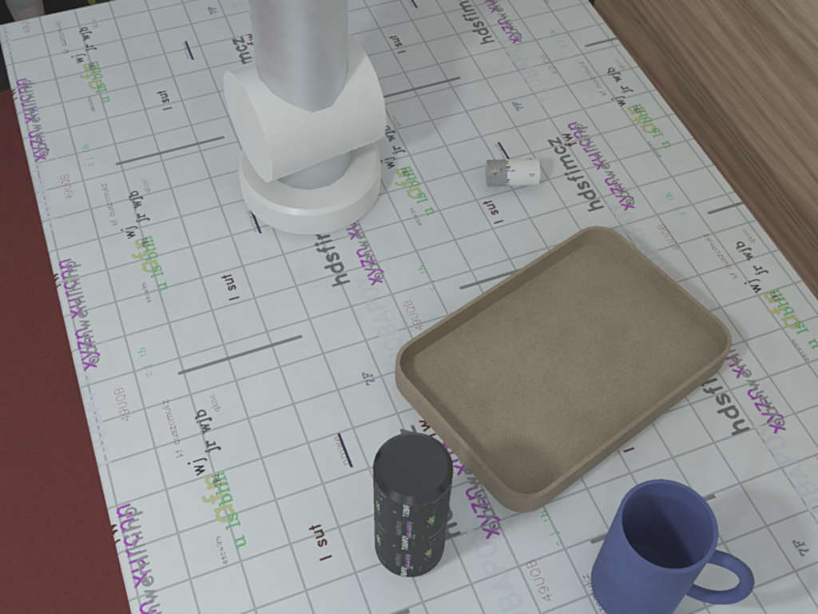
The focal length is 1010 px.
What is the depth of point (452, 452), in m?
0.81
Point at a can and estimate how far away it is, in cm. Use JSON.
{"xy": [411, 503], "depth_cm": 64.7}
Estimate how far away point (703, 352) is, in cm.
87.3
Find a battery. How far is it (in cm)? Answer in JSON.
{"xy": [512, 172], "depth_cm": 96.6}
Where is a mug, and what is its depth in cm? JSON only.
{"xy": [664, 541], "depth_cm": 74.7}
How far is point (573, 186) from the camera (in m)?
0.99
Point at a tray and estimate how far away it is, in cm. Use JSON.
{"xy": [560, 365], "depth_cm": 86.2}
